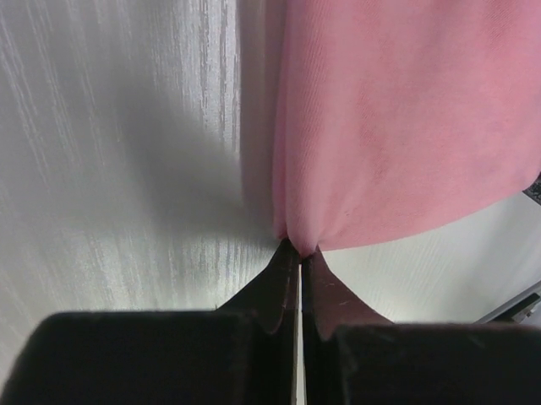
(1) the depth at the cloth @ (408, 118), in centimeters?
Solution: About 12.9 cm.
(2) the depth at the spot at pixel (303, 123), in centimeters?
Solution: About 10.8 cm.
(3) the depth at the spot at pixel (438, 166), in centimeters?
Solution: About 15.6 cm.
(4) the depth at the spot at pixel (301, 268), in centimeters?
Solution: About 11.2 cm.
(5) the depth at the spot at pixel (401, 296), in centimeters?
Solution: About 25.1 cm.
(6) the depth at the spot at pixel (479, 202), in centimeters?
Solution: About 20.1 cm.
